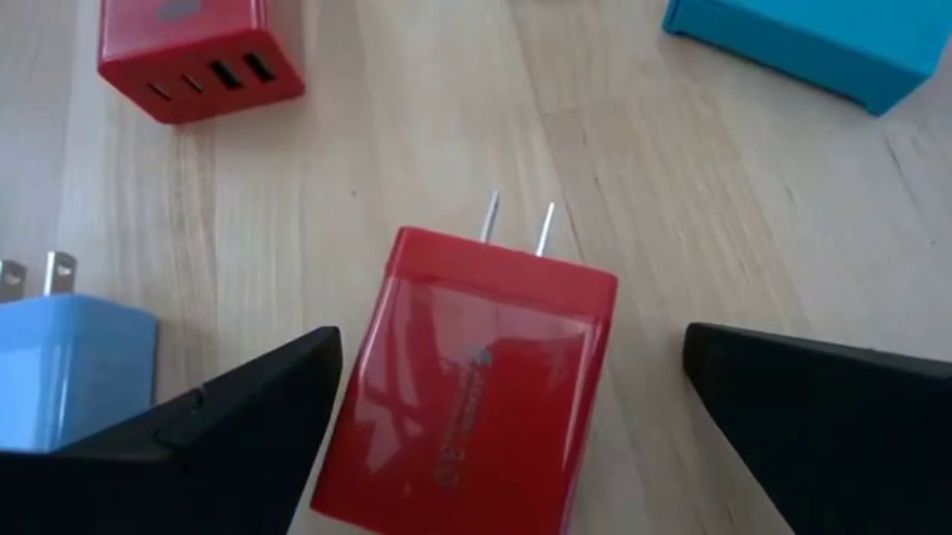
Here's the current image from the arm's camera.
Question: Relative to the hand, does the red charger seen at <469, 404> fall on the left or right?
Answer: left

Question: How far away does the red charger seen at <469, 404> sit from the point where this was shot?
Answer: 8.7 centimeters

